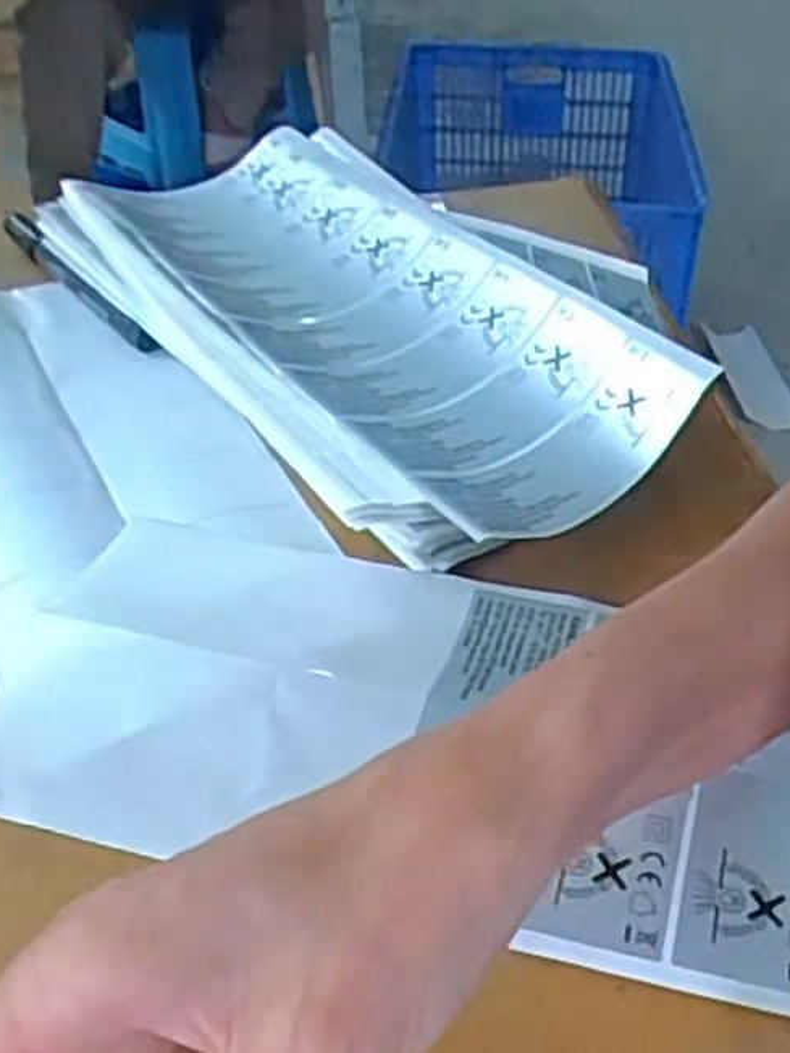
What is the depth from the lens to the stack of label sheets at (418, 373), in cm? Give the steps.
Edge pixels: (68, 180), (607, 508)
Physical size across the line of sight ≈ 27.4 cm
Size in the image = √((607 - 68)² + (508 - 180)²) = 631 px
Focal length ≈ 1120 px
Distance = focal length · physical size / size in the image = 1120 · 27.4 / 631 = 48.6 cm
